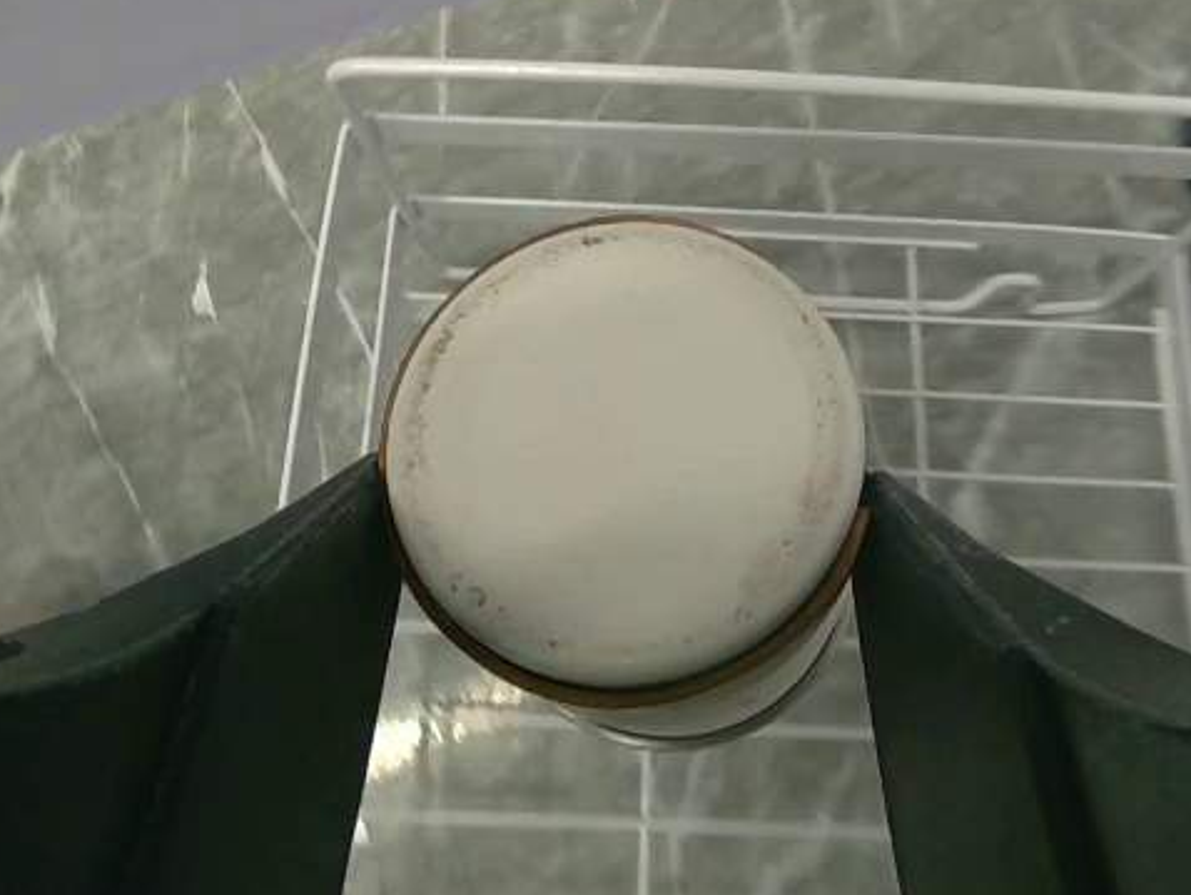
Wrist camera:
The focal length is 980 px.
Operator: Ignore everything else; how wide is the cream cup @ (621, 452)?
Robot: About 6.8 cm
Operator: Compute the depth of the cream cup @ (621, 452) in camera coordinates.
Robot: About 13.1 cm
